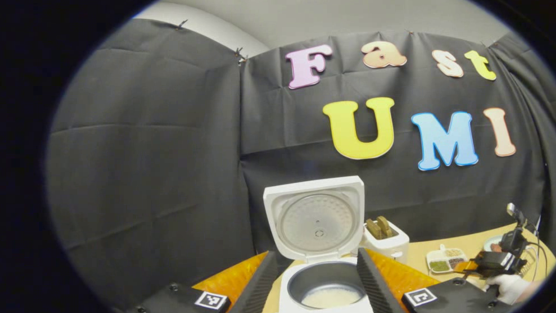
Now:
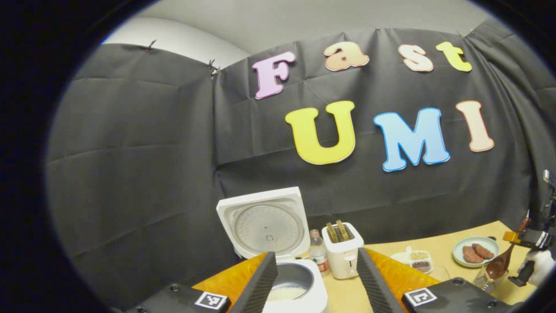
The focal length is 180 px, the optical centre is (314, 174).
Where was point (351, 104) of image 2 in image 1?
[391, 101]
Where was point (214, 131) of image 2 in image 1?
[240, 119]
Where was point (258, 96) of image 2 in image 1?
[292, 86]
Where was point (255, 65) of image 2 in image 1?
[288, 55]
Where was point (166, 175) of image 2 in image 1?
[186, 161]
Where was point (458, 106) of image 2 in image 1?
[485, 112]
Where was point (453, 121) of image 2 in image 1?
[481, 126]
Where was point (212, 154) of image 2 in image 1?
[237, 142]
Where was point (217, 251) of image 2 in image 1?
[232, 249]
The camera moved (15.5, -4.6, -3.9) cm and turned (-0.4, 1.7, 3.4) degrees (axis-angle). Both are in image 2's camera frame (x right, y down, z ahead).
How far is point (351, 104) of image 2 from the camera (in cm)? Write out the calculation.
Same point in image 1: (391, 101)
Lens distortion: too large to triangulate
Depth by eye ≈ 84.8 cm
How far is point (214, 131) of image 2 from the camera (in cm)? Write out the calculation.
Same point in image 1: (240, 119)
Lens distortion: too large to triangulate
Depth by eye ≈ 108.1 cm
